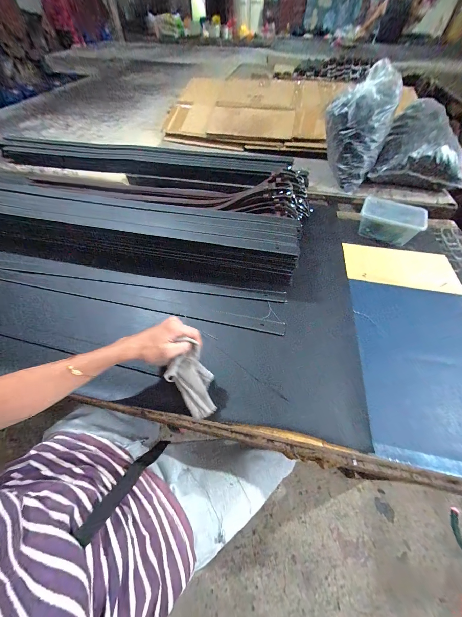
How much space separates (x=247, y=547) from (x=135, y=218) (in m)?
1.205

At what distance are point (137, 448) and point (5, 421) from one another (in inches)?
8.87

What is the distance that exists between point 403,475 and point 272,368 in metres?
0.277

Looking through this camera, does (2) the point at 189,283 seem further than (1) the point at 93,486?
Yes

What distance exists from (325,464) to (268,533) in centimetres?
74.9

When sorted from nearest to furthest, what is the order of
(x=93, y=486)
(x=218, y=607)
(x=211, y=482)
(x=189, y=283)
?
(x=93, y=486)
(x=211, y=482)
(x=189, y=283)
(x=218, y=607)

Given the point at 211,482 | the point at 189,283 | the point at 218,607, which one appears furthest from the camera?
the point at 218,607

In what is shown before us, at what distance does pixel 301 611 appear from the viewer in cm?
75.1

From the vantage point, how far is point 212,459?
0.524m

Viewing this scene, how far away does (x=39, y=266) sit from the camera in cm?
63.4

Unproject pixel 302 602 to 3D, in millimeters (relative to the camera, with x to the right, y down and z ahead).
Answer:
(244, 1000, 763)

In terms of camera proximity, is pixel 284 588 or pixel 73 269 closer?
pixel 73 269

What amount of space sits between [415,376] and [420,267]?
1.092ft

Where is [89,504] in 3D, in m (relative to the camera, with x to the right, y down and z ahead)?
(-0.206, 0.287, 0.328)

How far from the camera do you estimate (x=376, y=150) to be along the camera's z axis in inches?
30.03

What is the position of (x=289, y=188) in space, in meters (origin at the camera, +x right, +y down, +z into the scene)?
(0.167, -0.344, 0.645)

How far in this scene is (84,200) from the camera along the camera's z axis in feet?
2.160

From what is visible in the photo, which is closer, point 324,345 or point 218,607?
point 324,345

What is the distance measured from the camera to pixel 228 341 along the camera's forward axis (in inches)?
18.96

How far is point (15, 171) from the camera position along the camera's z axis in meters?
1.000

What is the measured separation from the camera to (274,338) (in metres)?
0.490

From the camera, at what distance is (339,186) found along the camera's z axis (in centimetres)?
84.6

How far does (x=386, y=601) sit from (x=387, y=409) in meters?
0.962
